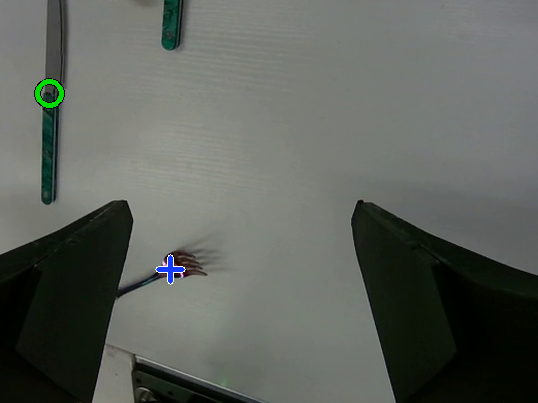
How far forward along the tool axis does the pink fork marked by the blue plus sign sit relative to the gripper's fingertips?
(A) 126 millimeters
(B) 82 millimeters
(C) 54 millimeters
B
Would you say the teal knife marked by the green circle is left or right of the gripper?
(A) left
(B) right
A
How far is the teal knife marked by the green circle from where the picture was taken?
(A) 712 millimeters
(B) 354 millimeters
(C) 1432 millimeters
B
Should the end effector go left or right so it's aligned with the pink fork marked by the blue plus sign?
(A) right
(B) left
B
